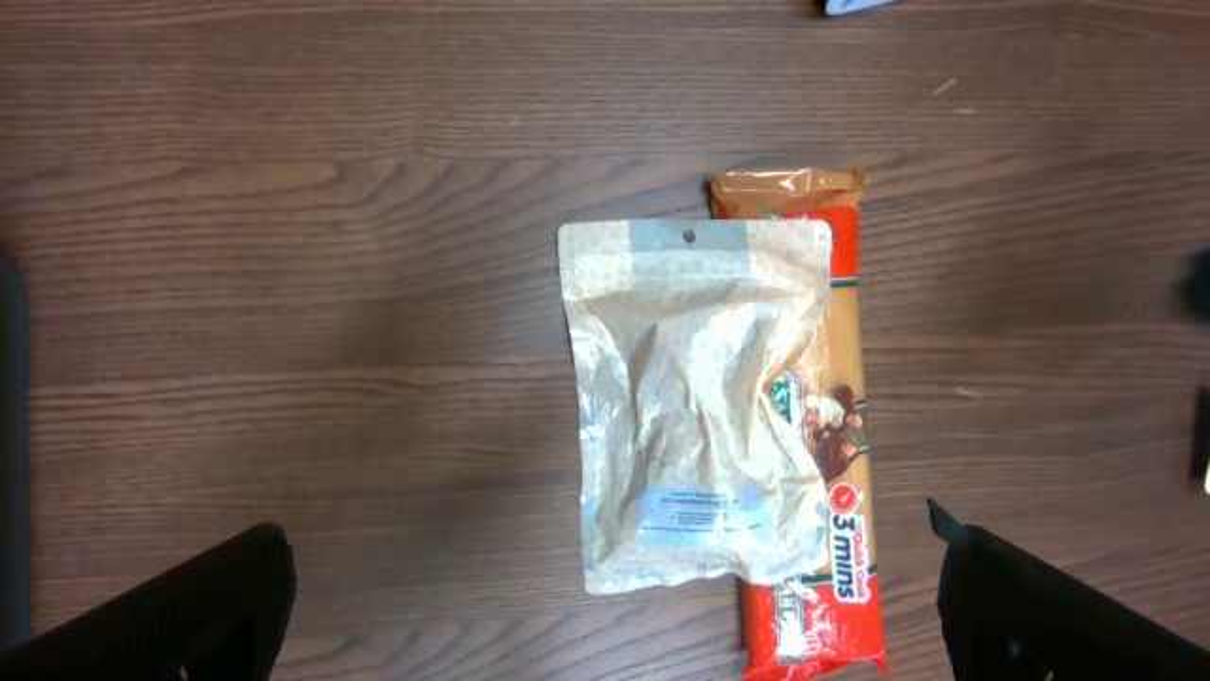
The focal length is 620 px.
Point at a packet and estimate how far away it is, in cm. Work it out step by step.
Location: (694, 294)
Endpoints: (693, 222), (713, 575)
Size in the image = √((713 − 693)² + (575 − 222)²) = 354 px
Actual size ≈ 21.9 cm
Depth = focal length × actual size ÷ size in the image = 620 × 21.9 ÷ 354 = 38.4 cm
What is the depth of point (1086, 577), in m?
0.433
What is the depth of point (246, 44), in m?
0.357
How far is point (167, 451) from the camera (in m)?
0.359
